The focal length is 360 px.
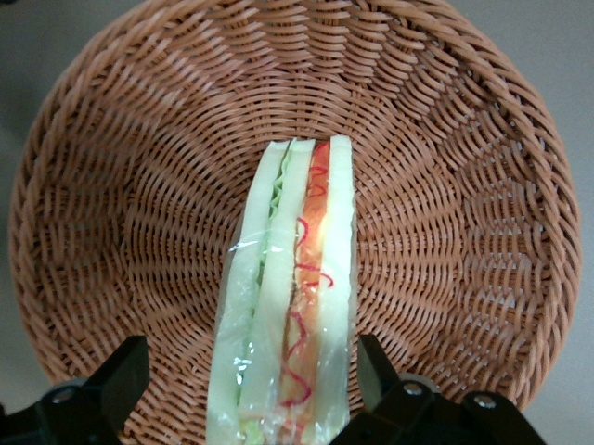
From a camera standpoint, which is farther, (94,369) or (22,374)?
(22,374)

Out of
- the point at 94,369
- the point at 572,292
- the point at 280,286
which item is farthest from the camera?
the point at 94,369

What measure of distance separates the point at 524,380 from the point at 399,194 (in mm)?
117

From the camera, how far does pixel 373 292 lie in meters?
0.222

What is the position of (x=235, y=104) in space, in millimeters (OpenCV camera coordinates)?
(-38, -72, 211)

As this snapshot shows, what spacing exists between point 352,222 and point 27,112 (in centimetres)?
22.4

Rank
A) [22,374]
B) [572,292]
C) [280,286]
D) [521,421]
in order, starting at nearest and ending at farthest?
[521,421] → [280,286] → [572,292] → [22,374]

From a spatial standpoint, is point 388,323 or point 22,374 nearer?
point 388,323

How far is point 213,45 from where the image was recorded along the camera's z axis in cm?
18.7

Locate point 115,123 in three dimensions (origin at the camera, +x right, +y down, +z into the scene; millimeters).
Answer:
(-101, -57, 197)

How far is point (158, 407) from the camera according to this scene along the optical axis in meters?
0.222

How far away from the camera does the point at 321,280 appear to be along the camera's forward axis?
0.480 ft

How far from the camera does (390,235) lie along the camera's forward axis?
0.217m

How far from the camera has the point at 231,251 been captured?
0.160 meters

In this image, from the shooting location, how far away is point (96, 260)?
22.0cm

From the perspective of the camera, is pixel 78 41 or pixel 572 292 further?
pixel 78 41

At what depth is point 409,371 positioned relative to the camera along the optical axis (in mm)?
233

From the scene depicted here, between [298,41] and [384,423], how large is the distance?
18.0 cm

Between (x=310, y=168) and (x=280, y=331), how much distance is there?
85 millimetres

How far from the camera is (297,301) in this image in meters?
0.141

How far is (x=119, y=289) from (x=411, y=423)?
0.203 m

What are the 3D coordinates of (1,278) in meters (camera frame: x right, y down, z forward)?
(-0.208, 0.036, 0.250)

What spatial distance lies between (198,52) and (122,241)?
0.125m
